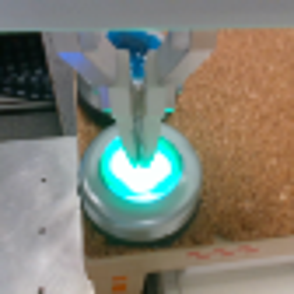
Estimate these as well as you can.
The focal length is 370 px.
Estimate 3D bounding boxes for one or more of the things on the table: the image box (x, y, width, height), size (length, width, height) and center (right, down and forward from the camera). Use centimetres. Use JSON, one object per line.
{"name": "round silver push light", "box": [77, 122, 126, 120], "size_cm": [6.7, 6.0, 4.1], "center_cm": [-0.4, 2.3, 21.1]}

